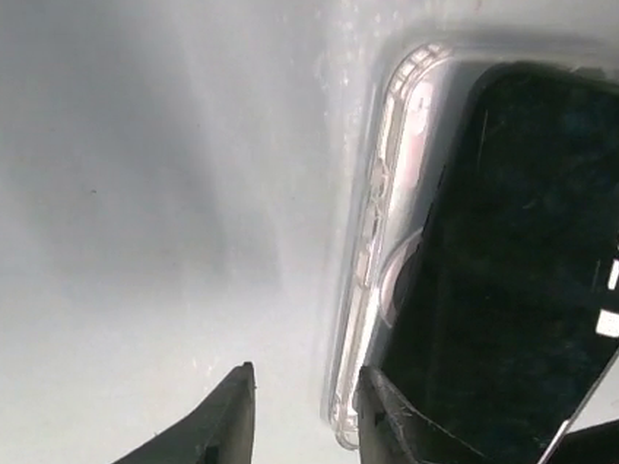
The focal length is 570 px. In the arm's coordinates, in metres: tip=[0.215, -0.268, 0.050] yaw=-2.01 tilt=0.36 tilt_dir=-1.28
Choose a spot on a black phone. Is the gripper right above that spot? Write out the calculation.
Black phone: pixel (580, 184)
Where the gripper would land: (271, 294)
Error right in the image: about 0.081 m
Error up in the image: about 0.040 m
Image right, in the arm's axes = (cos(yaw), sin(yaw)) = (cos(-2.01), sin(-2.01)) = (-0.425, -0.905)
Image up, in the arm's axes = (-sin(yaw), cos(yaw)) = (0.905, -0.425)
Move = error right * image right + error up * image up = 0.081 * (-0.425, -0.905) + 0.040 * (0.905, -0.425) = (0.002, -0.090) m
New position = tip + move = (0.215, -0.268) + (0.002, -0.090) = (0.217, -0.358) m
Distance to move = sqrt(0.002^2 + (-0.090)^2) = 0.090 m
Lined up (within 0.02 m)? 0.090 >= 0.02, so no
